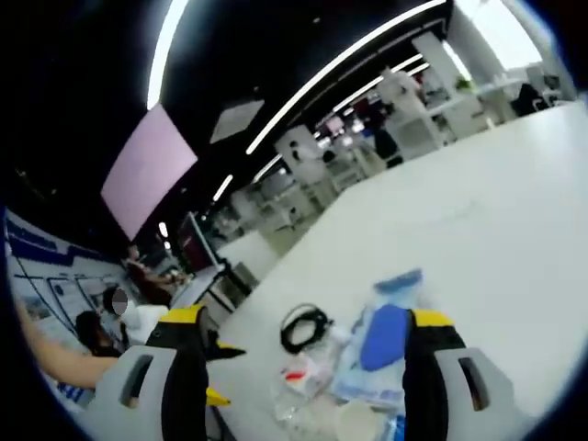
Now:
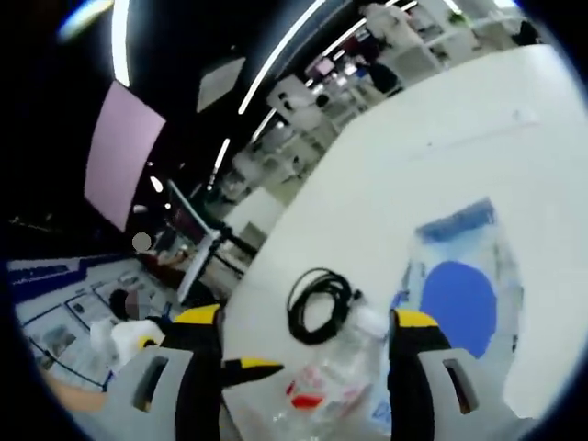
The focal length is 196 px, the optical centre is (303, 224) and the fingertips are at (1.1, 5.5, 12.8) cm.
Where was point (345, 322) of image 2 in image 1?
[321, 337]
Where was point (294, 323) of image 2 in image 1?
[285, 339]
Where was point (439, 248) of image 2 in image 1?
[385, 297]
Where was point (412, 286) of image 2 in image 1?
[365, 318]
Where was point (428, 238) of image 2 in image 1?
[380, 290]
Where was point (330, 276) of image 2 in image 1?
[315, 310]
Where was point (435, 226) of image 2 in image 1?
[383, 283]
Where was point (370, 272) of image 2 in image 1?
[342, 309]
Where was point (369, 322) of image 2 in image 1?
[338, 335]
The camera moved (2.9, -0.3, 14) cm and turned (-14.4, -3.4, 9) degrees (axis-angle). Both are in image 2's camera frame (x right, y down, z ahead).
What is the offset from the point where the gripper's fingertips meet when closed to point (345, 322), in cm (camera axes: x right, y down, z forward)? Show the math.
Same point in image 1: (321, 337)
Lens distortion: too large to triangulate
Estimated depth ≈ 21.1 cm
Right of the camera ≈ 5.1 cm
Down from the camera ≈ 11.8 cm
Offset = (right, down, depth) - fingertips = (5.1, 11.8, 21.1) - (1.1, 5.5, 12.8) = (4.0, 6.3, 8.3) cm
If I closed now, would that point be between the fingertips? no
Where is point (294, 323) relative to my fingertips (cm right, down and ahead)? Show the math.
Same point in image 1: (285, 339)
Lens distortion: too large to triangulate
Estimated depth ≈ 25.5 cm
Right of the camera ≈ -1.3 cm
Down from the camera ≈ 14.3 cm
Offset = (right, down, depth) - fingertips = (-1.3, 14.3, 25.5) - (1.1, 5.5, 12.8) = (-2.4, 8.8, 12.7) cm
If I closed now, would that point be between the fingertips? no
